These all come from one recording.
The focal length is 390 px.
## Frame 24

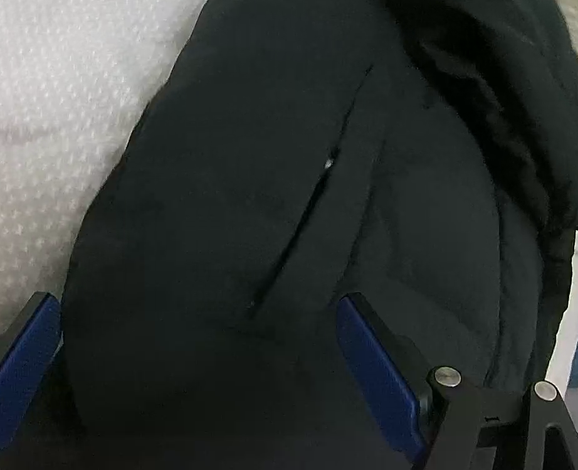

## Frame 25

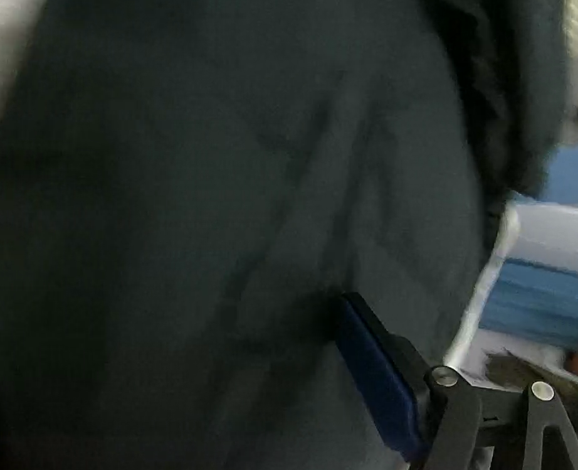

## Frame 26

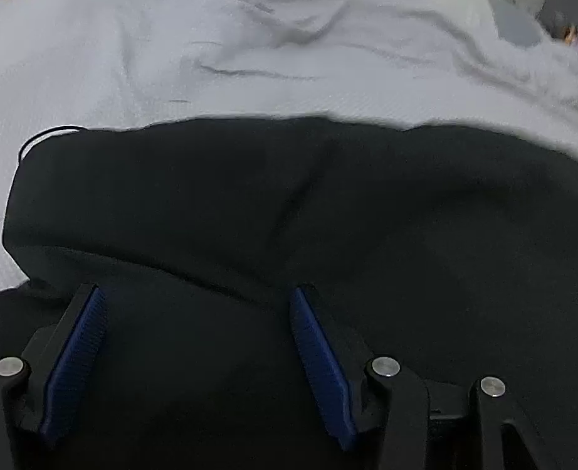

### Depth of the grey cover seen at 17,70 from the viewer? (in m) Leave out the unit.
0.316

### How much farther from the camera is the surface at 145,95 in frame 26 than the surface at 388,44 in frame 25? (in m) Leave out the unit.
0.185

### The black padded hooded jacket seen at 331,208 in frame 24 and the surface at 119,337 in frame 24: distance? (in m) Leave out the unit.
0.100

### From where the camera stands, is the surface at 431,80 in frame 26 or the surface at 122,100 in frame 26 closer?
surface at 122,100 in frame 26

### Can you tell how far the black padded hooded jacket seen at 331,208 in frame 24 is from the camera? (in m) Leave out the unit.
0.167

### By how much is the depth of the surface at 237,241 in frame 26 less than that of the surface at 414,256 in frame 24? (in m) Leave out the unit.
0.063

